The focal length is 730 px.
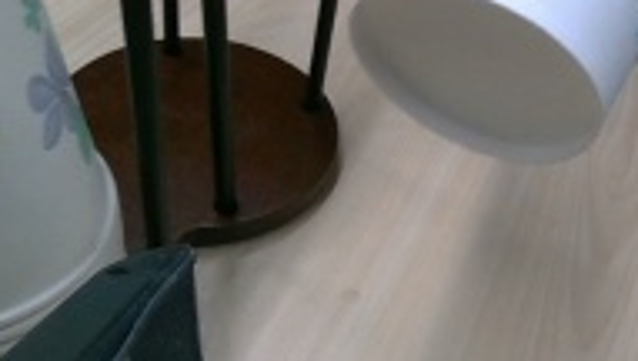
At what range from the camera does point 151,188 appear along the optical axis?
7.71 inches

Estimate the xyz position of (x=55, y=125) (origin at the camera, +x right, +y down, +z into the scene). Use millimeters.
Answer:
(-52, -11, 154)

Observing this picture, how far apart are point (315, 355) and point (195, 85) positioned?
0.413ft

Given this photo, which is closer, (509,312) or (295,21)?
(509,312)

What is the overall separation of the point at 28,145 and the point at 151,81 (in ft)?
0.117

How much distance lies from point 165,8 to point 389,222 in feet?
0.398

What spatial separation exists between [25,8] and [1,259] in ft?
0.164

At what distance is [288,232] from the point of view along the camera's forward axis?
0.859 ft

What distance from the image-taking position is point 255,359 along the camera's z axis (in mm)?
223

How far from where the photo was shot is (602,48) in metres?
0.123

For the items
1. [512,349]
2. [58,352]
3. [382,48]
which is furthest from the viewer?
[512,349]

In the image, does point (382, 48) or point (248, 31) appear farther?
point (248, 31)

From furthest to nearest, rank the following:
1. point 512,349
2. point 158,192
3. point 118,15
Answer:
point 118,15
point 512,349
point 158,192

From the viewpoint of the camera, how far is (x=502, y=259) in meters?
0.261

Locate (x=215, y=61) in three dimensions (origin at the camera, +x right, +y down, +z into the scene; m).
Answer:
(-0.028, -0.032, 0.206)

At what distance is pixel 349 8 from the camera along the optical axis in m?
0.369

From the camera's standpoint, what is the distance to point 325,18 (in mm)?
265

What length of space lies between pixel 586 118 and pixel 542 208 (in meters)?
0.156

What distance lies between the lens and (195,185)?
25.8cm

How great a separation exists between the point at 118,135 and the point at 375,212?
0.318 ft

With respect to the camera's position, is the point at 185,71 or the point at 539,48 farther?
the point at 185,71

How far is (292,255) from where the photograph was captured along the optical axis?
0.254 meters

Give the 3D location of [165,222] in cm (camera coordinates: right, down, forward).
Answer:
(-4.2, 1.2, 20.7)
